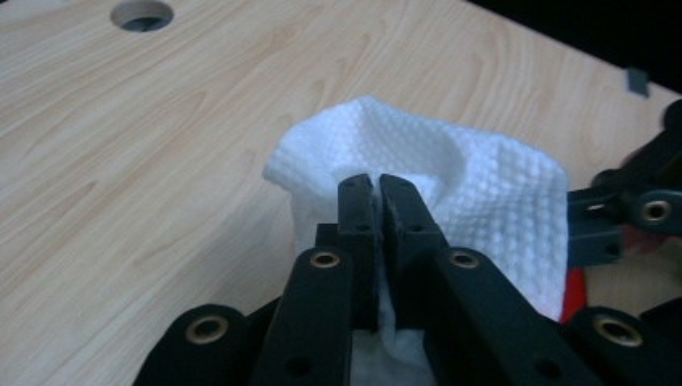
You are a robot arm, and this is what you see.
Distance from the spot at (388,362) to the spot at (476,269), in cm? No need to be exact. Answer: 3 centimetres
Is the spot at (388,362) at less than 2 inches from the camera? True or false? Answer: false
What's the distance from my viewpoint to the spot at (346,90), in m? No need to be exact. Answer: 0.28 metres
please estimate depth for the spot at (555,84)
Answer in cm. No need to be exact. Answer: 33 centimetres
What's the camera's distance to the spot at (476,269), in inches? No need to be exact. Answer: 3 inches
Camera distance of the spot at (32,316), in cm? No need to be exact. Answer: 17 centimetres
